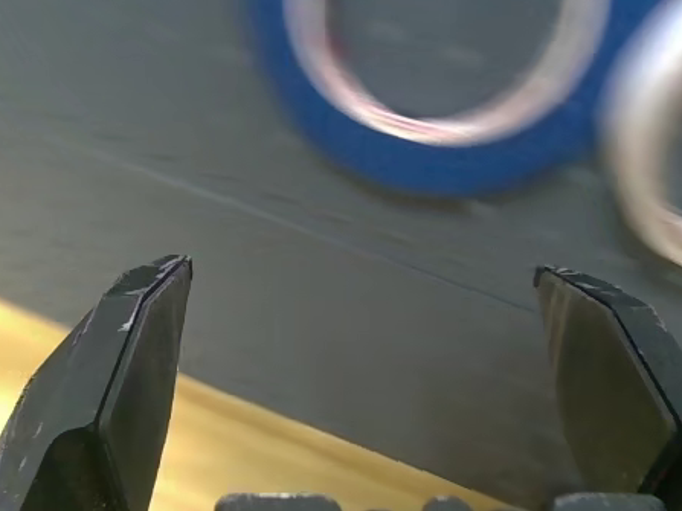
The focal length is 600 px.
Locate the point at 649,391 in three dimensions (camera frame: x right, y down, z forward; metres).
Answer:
(0.043, 0.019, 0.086)

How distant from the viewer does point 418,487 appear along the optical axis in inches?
12.31

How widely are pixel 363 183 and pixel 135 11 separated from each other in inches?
4.04

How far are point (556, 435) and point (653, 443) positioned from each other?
0.205 metres

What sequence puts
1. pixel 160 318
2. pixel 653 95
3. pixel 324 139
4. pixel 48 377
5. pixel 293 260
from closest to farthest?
pixel 48 377 < pixel 160 318 < pixel 653 95 < pixel 324 139 < pixel 293 260

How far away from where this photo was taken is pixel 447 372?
27.0 centimetres

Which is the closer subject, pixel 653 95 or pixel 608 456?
pixel 608 456

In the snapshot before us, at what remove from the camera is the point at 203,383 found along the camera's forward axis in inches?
12.96

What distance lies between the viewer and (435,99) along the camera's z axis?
193 mm

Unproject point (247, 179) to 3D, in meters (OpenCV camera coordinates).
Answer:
(-0.037, -0.031, 0.240)

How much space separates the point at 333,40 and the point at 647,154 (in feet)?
0.317

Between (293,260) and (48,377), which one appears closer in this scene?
(48,377)

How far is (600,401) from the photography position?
99 mm

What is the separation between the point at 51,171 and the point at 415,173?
17.2cm

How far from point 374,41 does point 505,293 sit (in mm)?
108

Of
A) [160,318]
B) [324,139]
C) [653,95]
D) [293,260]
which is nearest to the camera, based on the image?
[160,318]

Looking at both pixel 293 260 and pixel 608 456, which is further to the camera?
pixel 293 260

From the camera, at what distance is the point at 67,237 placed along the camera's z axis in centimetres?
29.3

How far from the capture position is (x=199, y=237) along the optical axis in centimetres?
26.6

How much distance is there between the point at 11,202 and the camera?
0.950ft

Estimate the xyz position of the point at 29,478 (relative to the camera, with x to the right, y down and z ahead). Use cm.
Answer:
(-3.7, 2.6, 6.9)

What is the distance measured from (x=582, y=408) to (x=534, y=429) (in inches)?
7.22

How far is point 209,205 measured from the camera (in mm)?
253
